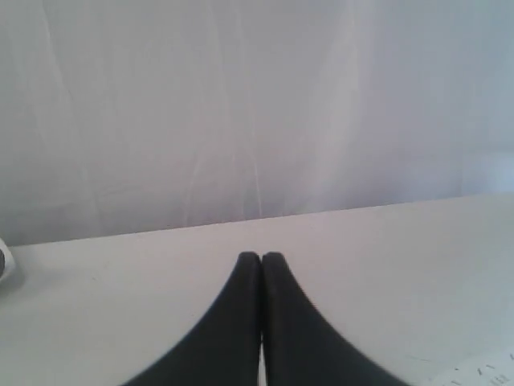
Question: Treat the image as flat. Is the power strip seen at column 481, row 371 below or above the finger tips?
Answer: below

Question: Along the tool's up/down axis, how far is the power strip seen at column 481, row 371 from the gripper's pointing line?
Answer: 224 mm down

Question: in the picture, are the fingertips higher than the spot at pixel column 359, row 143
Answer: no

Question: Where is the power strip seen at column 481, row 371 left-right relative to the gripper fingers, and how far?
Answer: 205 mm right

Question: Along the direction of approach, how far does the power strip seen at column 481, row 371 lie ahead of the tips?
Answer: 178 mm

